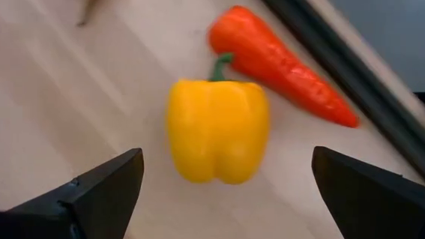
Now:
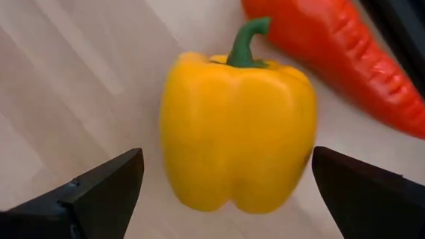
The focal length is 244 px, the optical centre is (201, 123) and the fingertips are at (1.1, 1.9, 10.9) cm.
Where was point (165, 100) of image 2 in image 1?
[169, 108]
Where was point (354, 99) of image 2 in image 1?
[296, 101]
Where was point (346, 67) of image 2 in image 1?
[282, 79]
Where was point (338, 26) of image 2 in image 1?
[270, 52]
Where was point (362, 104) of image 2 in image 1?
[301, 104]
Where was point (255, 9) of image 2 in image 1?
[220, 47]
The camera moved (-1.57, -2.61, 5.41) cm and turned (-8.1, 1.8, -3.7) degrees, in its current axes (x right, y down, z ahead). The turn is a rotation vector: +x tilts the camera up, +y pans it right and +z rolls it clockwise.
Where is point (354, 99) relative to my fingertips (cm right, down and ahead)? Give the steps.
Match in image 1: (296, 101)
Lens distortion: small
With the camera's turn undone = (296, 101) rotated by (8.1, -1.8, 3.7) degrees = (292, 72)
Disparity in x = 292 - 354 = -62 px
Pixels from centre = 292 - 201 = 91 px
Depth = (focal length · move right - pixels from centre · move ahead) / disparity = (244 · (-1.57) - 91 · 5.41) / (-62) = (-383.08 - 492.31) / (-62) = -875.39 / (-62) = 14.1 cm
Right of the camera ≈ 9.0 cm
Down from the camera ≈ -1.4 cm
From the fingertips = (right, down, depth) - fingertips = (9.0, -1.4, 14.1) - (1.1, 1.9, 10.9) = (7.9, -3.3, 3.2) cm
Between the fingers? no
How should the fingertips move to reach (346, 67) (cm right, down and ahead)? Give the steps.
Match in image 1: (282, 79)
Lens distortion: small
With the camera's turn undone = (282, 79) rotated by (8.1, -1.8, 3.7) degrees = (280, 48)
Disparity in x = 280 - 346 = -66 px
Pixels from centre = 280 - 201 = 79 px
Depth = (focal length · move right - pixels from centre · move ahead) / disparity = (244 · (-1.57) - 79 · 5.41) / (-66) = (-383.08 - 427.39) / (-66) = -810.47 / (-66) = 12.3 cm
Right of the camera = (x - centre x) · depth / focal length = (346 - 201) · 12.3 / 244 = 7.3 cm
Down from the camera = (y - centre y) · depth / focal length = (67 - 123) · 12.3 / 244 = -2.8 cm
From the fingertips = (right, down, depth) - fingertips = (7.3, -2.8, 12.3) - (1.1, 1.9, 10.9) = (6.2, -4.7, 1.4) cm
Between the fingers? no
